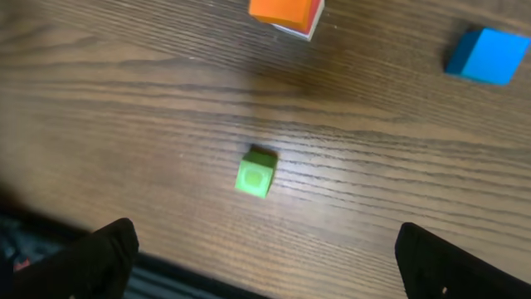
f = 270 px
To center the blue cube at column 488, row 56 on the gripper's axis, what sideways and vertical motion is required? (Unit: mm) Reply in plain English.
To center the blue cube at column 488, row 56 on the tool axis, the gripper moves 127 mm right and 49 mm up.
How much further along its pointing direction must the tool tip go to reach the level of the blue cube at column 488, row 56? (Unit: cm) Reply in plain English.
The axial distance from the jaws to the blue cube at column 488, row 56 is 9.2 cm.
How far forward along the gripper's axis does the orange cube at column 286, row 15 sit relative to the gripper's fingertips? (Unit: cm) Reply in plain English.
Counting only the direction the gripper points, the orange cube at column 286, row 15 is ahead of the jaw tips by 6.7 cm.
